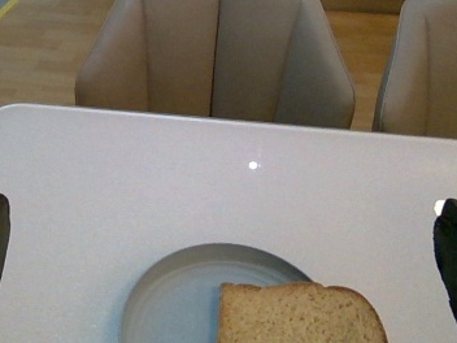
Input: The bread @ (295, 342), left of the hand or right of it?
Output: Right.
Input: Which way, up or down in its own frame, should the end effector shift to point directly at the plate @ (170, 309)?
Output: Down.
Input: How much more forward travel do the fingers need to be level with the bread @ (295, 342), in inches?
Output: 7.6 in.
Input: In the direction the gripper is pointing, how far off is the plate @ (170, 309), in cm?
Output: 25.0 cm.
